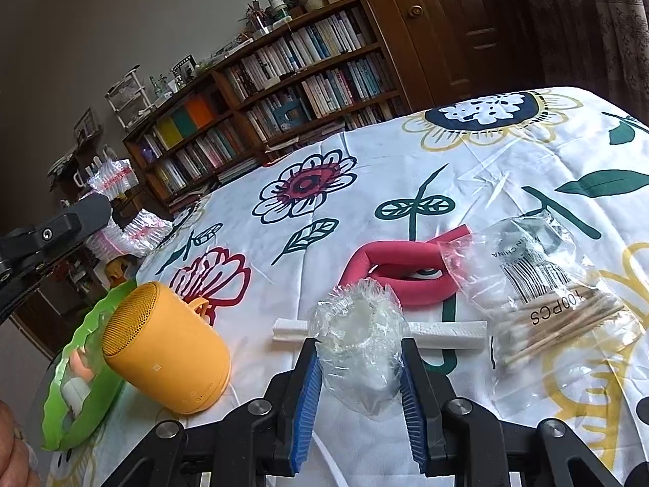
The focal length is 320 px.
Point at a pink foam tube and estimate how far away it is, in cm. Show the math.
Pixel: (395, 261)
Endpoints: (400, 241), (412, 306)
Apparent size = √((412 - 400)² + (306 - 241)²) = 66 px
Actual size ≈ 4.1 cm
Depth = focal length × actual size / apparent size = 320 × 4.1 / 66 = 19.9 cm
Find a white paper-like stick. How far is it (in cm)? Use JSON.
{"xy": [469, 335], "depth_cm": 15.0}
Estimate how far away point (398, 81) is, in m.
1.272
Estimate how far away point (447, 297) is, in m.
0.181
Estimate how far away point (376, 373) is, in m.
0.101
